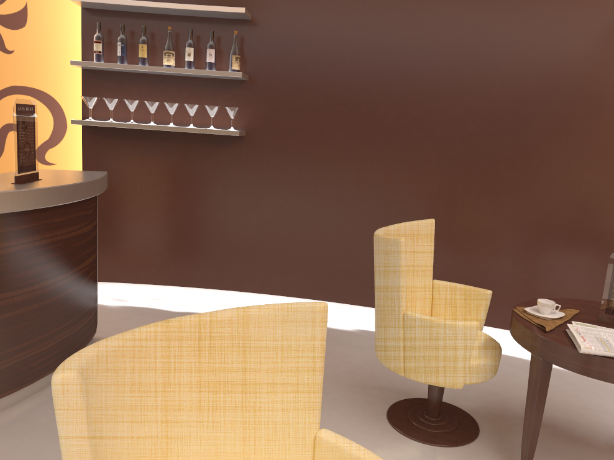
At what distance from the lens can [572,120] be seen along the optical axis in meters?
3.72

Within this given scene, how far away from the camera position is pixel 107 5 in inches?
158

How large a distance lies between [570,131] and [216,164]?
2.59 meters

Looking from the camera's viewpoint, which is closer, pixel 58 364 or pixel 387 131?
pixel 58 364

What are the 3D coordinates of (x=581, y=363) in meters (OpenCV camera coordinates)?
(1.09, 0.53, 2.18)

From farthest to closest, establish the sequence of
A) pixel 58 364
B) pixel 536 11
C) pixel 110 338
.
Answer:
pixel 536 11 > pixel 58 364 > pixel 110 338

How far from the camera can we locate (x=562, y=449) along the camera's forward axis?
2.72 m

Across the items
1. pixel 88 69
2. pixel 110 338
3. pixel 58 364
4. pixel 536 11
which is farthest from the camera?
pixel 88 69

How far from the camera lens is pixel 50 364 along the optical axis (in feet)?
9.62

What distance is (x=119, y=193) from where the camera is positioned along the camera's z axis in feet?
14.5

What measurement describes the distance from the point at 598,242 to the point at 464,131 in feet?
3.88

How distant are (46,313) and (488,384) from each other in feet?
8.43

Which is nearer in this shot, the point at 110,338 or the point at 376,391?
the point at 110,338

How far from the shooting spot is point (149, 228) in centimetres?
449

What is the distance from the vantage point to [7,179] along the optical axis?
9.37ft

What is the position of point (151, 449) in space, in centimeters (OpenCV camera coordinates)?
(-37, 52, 131)

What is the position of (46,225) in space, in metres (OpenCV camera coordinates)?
(-1.31, -0.03, 2.79)

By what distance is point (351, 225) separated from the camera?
4.31 metres

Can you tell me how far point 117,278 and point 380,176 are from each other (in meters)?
2.31

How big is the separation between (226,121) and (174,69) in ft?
1.81

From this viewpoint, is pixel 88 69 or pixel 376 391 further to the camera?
pixel 88 69

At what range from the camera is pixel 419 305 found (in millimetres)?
3090

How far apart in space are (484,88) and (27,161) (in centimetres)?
296
